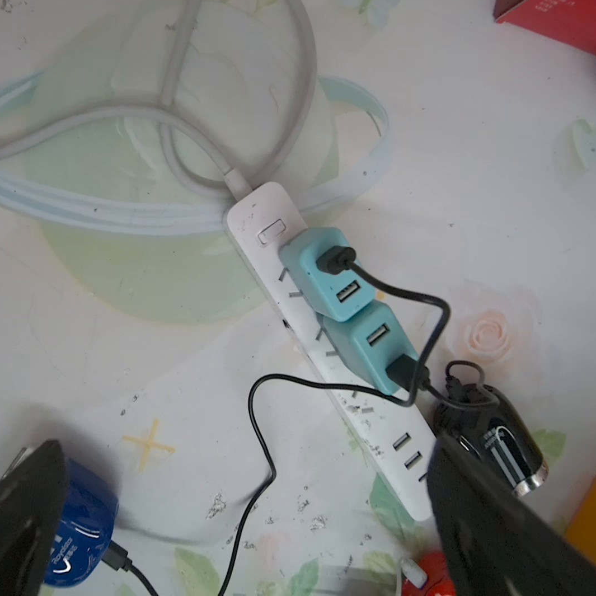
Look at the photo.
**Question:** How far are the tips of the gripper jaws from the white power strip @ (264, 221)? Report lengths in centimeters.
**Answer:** 14.4

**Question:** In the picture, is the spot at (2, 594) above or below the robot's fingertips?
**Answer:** below

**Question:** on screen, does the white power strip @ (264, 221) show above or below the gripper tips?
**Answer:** above

